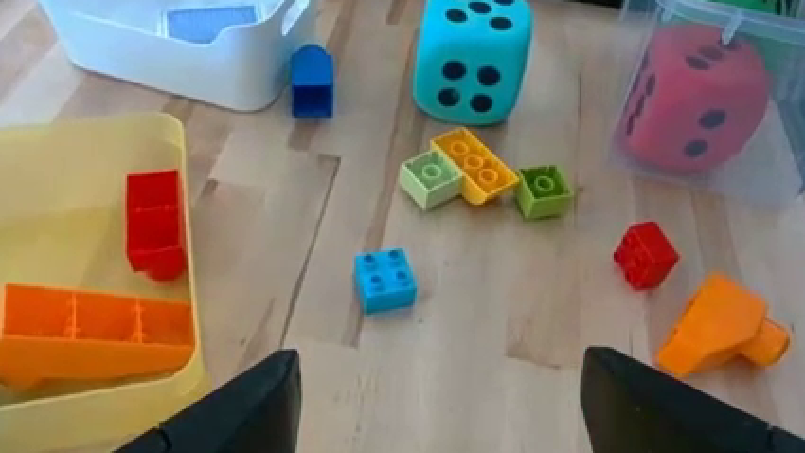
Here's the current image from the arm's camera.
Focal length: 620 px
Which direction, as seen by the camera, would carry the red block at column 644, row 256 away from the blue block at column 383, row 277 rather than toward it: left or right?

right

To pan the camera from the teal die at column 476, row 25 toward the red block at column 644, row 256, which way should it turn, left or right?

right

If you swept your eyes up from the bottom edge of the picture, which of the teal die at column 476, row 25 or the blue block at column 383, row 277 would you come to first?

the blue block

